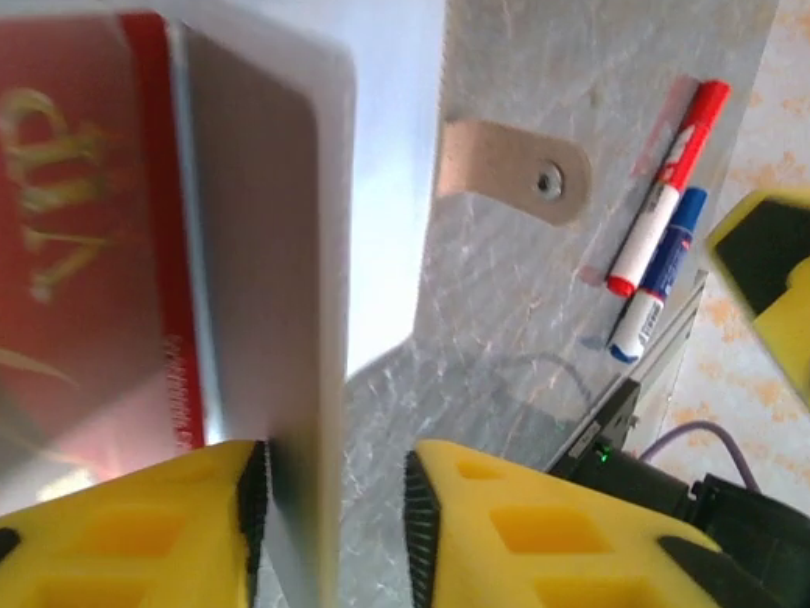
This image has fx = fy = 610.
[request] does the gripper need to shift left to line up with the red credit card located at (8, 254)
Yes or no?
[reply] yes
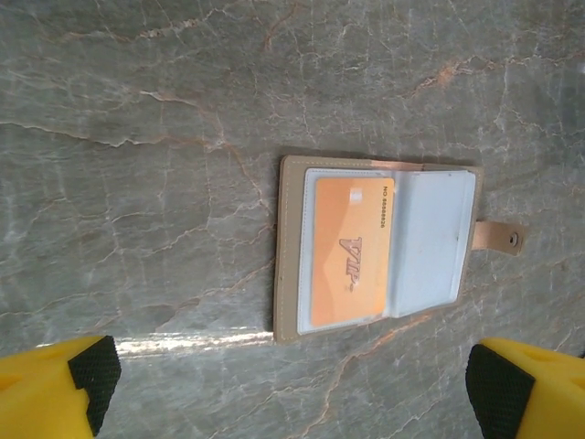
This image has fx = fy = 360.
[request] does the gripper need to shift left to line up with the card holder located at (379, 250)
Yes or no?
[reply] no
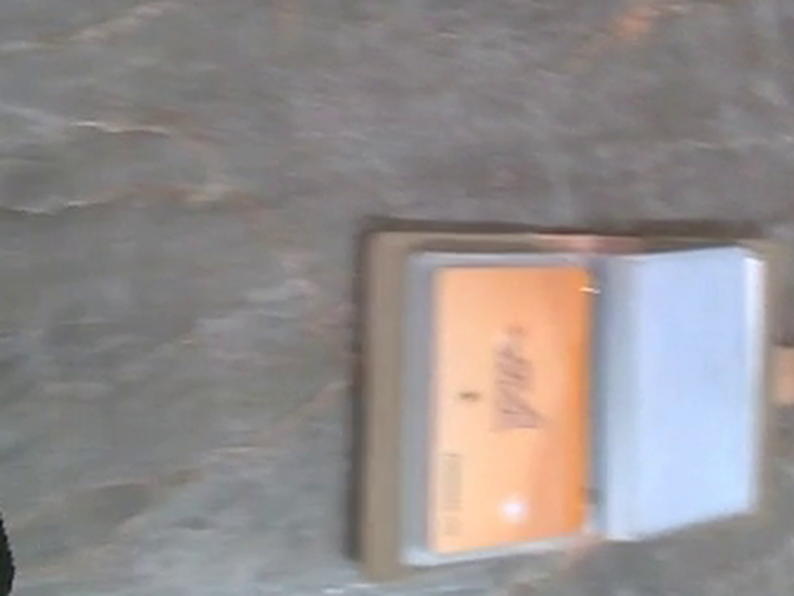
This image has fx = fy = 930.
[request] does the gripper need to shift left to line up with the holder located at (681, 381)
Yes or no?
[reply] no
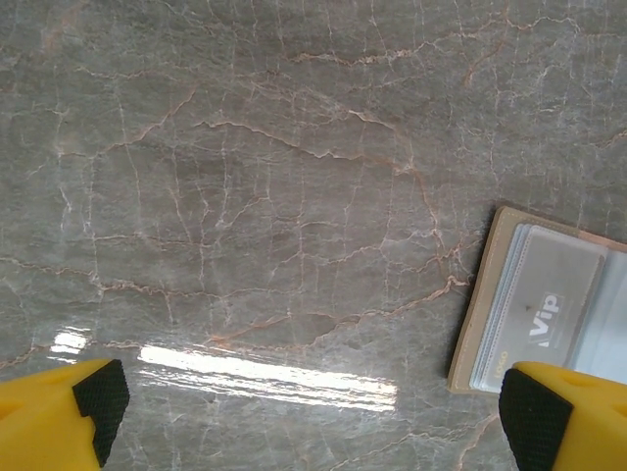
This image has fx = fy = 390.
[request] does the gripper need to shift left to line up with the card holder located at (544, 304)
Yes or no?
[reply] no
